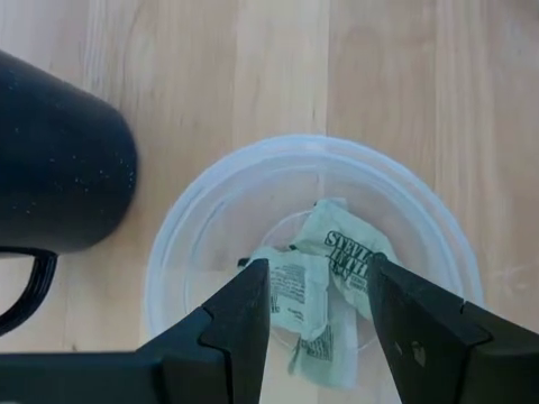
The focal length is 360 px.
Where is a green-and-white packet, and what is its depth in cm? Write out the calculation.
Location: (338, 237)
Endpoints: (331, 274), (374, 228)
Size in the image = sqrt((374 - 331)**2 + (274 - 228)**2) = 63 px
Real size ~ 2.7 cm
Depth = focal length * real size / size in the image = 360 * 2.7 / 63 = 15.4 cm
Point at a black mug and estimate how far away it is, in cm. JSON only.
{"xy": [28, 153], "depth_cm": 13.0}
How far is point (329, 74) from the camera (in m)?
0.17
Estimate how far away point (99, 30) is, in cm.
20.9
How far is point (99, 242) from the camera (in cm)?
19.7
